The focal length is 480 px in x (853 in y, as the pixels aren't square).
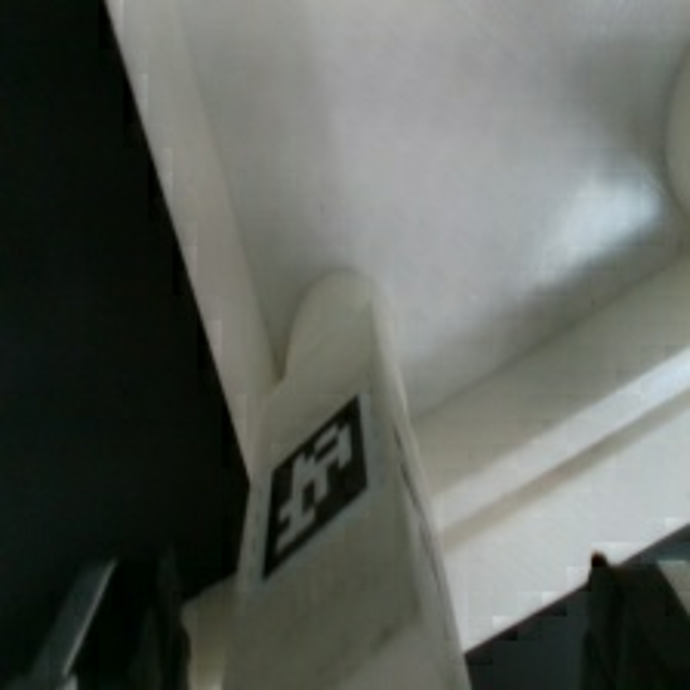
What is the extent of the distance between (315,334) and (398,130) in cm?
3.9

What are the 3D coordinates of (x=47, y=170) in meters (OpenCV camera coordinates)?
(-0.083, -0.026, 0.134)

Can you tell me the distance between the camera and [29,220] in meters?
0.136

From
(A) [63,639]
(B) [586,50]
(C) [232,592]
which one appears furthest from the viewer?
(C) [232,592]

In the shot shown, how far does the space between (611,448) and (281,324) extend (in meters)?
0.093

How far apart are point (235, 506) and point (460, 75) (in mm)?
101

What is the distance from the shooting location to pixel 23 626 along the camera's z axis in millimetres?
165

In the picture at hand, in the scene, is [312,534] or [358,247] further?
[358,247]

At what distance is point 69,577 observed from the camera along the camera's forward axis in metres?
0.162

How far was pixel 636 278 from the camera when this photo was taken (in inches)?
5.71

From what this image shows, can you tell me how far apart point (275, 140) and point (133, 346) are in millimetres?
56

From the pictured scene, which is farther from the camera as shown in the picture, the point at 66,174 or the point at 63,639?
the point at 66,174

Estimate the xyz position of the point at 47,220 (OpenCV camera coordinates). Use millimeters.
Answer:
(-85, -19, 137)

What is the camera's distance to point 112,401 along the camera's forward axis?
0.149 meters

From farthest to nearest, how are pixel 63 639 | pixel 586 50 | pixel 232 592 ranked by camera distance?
pixel 232 592
pixel 586 50
pixel 63 639

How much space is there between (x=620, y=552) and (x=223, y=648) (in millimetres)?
117

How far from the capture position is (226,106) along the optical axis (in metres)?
0.131

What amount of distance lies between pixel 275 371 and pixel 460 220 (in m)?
0.060

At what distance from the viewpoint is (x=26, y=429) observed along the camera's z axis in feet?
0.491

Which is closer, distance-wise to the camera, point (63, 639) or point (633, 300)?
point (63, 639)

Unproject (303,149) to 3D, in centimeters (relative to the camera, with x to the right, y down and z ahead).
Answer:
(-1.3, -3.0, 13.5)

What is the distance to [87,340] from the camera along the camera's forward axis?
14.5cm

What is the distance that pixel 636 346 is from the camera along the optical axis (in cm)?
13.3
